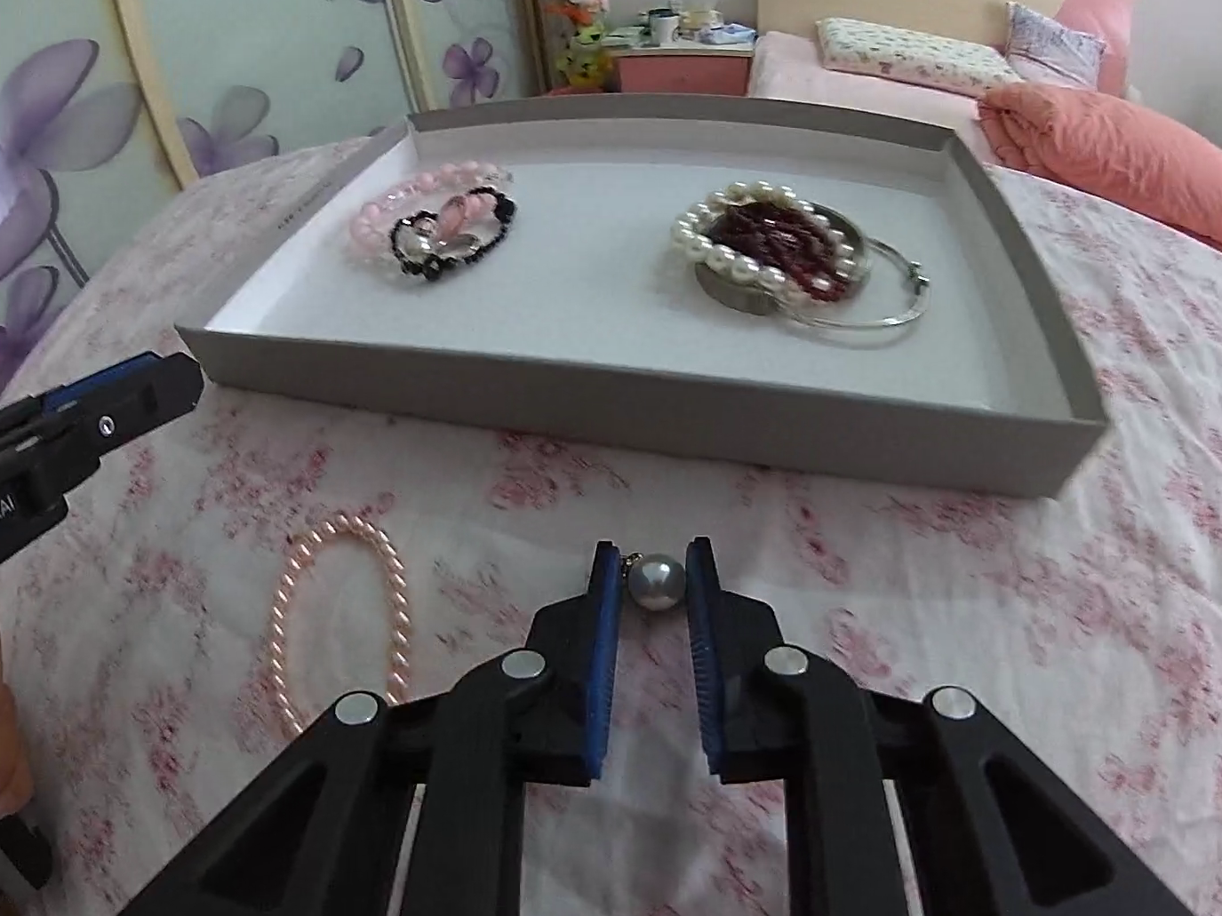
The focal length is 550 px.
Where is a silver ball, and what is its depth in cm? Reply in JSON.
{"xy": [657, 579], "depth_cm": 11.9}
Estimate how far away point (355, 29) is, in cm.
95.7
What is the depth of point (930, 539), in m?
0.128
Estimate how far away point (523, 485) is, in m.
0.147
